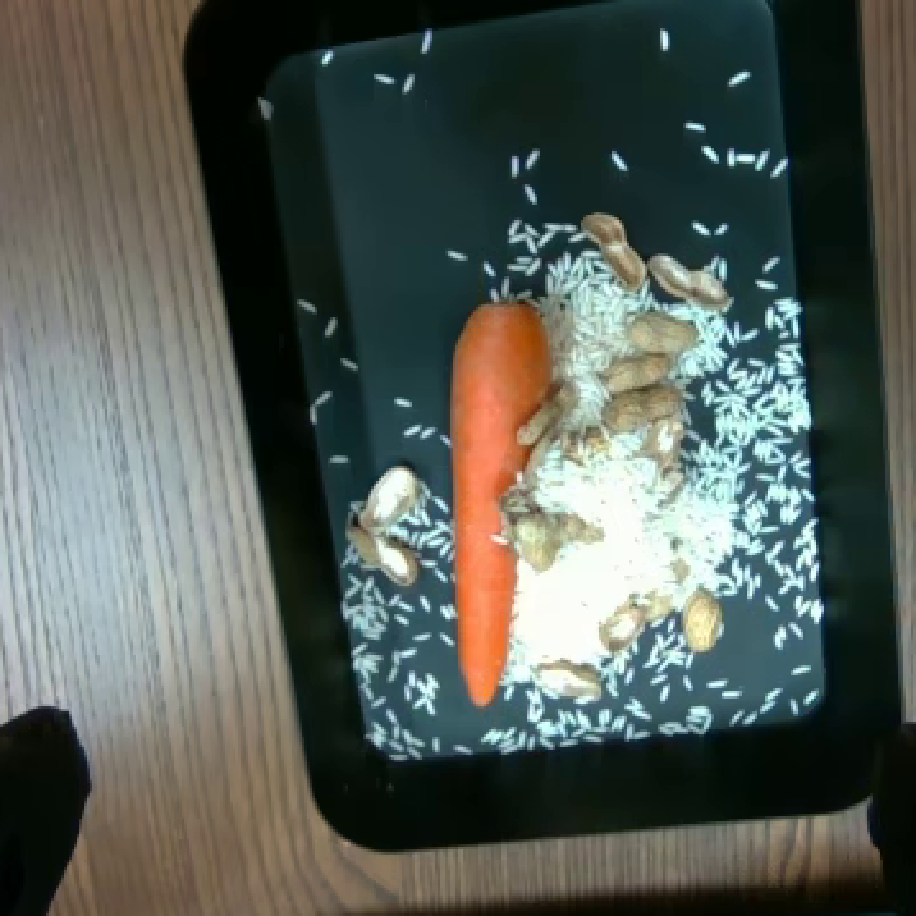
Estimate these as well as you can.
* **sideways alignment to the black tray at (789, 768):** 11 cm right
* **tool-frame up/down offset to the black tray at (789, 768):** 16 cm down
